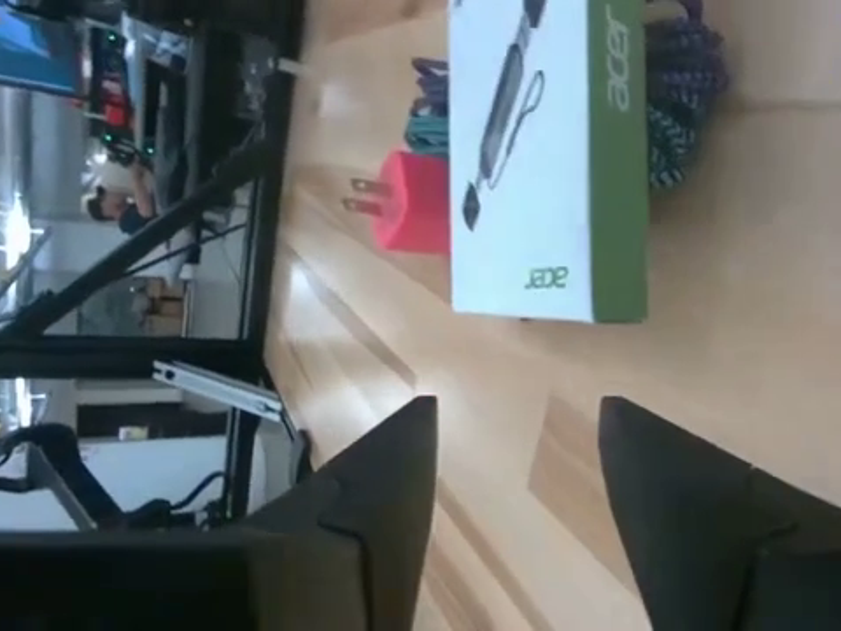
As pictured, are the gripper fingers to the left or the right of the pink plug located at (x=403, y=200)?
right

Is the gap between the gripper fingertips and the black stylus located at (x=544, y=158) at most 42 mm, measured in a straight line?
no

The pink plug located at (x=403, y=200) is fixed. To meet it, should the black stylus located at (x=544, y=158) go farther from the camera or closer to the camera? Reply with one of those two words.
farther

